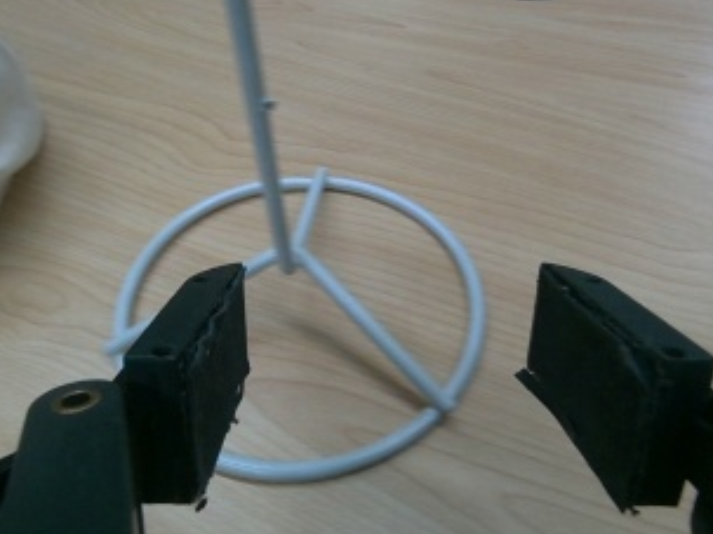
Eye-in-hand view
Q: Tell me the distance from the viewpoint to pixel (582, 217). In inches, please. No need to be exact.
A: 9 in.
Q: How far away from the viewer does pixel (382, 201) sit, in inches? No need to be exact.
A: 9 in.
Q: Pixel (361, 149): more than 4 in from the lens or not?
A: Yep.
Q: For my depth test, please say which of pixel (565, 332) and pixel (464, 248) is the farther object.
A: Pixel (464, 248).
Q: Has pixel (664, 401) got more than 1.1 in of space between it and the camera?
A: Yep.
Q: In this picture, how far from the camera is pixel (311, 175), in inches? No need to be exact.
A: 10 in.
